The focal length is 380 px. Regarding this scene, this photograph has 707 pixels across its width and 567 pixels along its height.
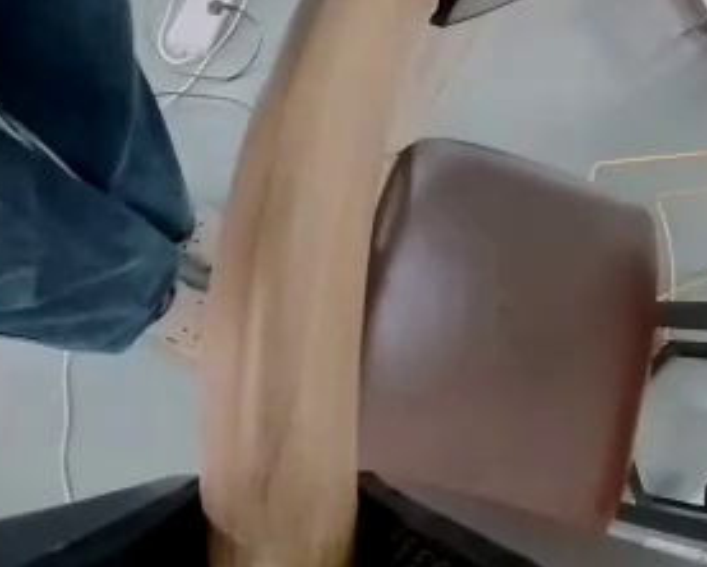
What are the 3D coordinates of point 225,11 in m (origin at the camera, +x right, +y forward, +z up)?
(-0.272, 0.735, 0.624)

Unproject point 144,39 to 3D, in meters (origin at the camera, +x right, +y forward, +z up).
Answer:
(-0.463, 0.713, 0.569)

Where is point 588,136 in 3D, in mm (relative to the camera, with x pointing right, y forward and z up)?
(690, 1019, 420)

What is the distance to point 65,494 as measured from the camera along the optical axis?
0.542m

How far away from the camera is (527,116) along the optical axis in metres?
0.970

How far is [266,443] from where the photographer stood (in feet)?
0.235

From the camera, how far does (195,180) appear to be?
0.719 meters

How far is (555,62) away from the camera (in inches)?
40.25

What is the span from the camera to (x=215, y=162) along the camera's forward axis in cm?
72.9

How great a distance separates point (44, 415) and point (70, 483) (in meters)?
0.142

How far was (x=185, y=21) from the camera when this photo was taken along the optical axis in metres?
0.720

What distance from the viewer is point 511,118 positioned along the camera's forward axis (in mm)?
955

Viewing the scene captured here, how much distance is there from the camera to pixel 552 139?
983 mm
